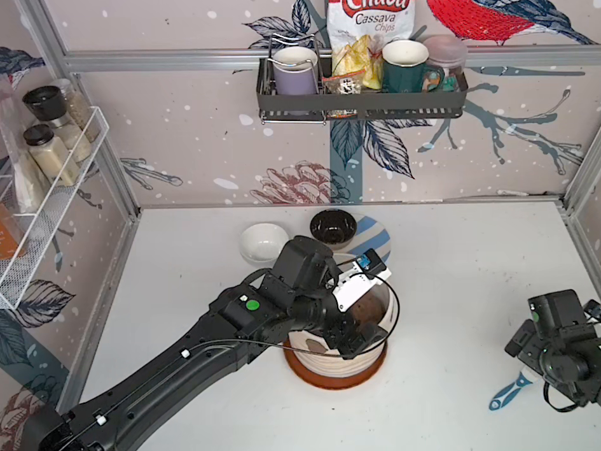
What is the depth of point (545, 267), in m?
1.107
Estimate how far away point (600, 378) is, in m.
0.539
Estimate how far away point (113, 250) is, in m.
1.205
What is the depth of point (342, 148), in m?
1.179
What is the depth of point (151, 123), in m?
1.103
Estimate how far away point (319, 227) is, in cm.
111.3
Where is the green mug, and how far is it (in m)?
(403, 67), 0.811 m
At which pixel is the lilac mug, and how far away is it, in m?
(296, 69), 0.814 m
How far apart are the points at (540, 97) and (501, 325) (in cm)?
53.2
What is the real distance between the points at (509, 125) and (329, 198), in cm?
49.1
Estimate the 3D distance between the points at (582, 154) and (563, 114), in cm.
14.6
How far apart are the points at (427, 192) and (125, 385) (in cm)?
97.7
